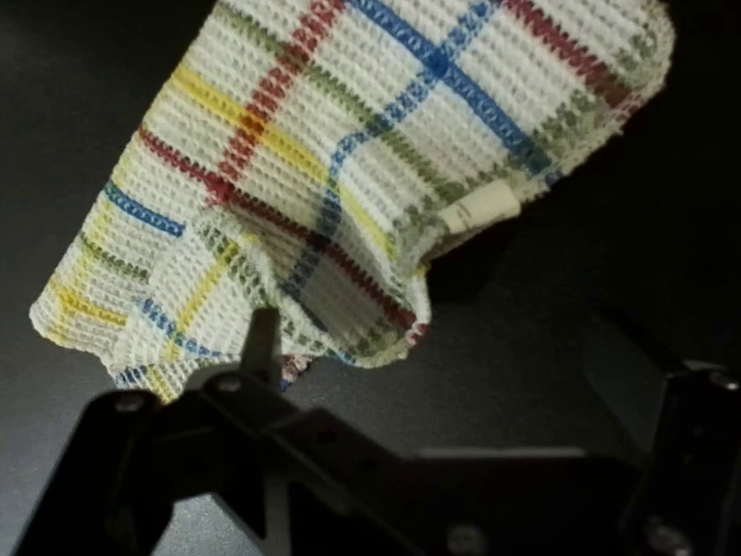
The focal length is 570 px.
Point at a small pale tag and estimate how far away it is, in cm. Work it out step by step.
Location: (487, 207)
Edge pixels: (447, 224), (513, 194)
Apparent size = √((513 - 447)² + (224 - 194)²) = 72 px
Physical size ≈ 2.1 cm
Distance from the camera = focal length · physical size / apparent size = 570 · 2.1 / 72 = 16.6 cm
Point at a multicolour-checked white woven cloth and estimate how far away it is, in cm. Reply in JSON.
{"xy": [346, 113], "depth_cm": 18.7}
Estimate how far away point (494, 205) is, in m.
0.170
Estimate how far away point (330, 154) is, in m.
0.192
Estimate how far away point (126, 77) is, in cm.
26.3
